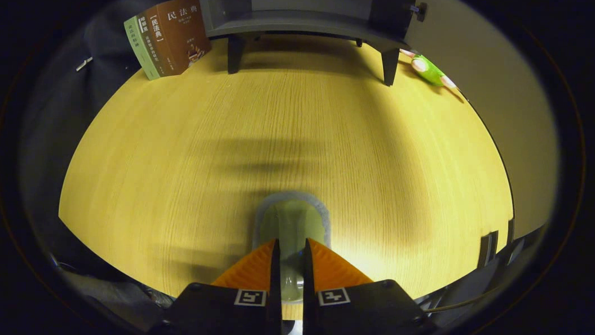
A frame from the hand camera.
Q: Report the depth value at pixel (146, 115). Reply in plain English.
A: Pixel (146, 115) is at a depth of 9.1 inches.
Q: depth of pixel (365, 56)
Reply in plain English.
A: The distance between the lens and pixel (365, 56) is 14.1 inches.
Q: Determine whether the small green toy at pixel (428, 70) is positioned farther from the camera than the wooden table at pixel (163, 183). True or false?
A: True.
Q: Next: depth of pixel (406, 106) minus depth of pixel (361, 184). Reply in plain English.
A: The front-to-back separation from pixel (361, 184) back to pixel (406, 106) is 3.0 inches.
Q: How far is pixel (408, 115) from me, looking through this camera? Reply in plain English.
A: The camera is separated from pixel (408, 115) by 10.0 inches.
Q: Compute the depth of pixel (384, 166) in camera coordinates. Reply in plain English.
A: Pixel (384, 166) sits 8.0 inches from the camera.
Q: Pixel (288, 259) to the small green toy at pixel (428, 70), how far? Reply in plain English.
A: The distance separating pixel (288, 259) and the small green toy at pixel (428, 70) is roughly 19.5 inches.
